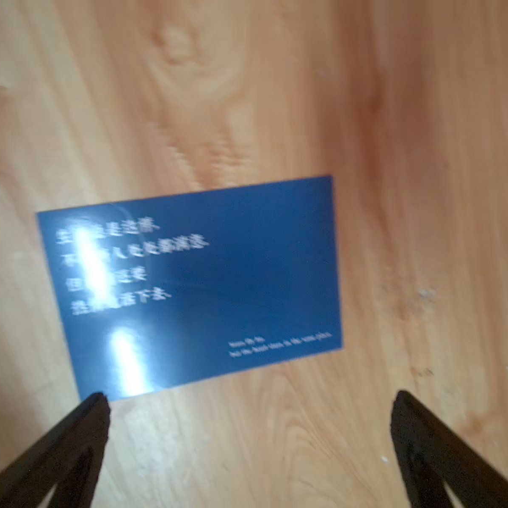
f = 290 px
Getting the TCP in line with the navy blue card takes 2.3 centimetres to the left and 0.8 centimetres up.
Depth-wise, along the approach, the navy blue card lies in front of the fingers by 5.9 centimetres.
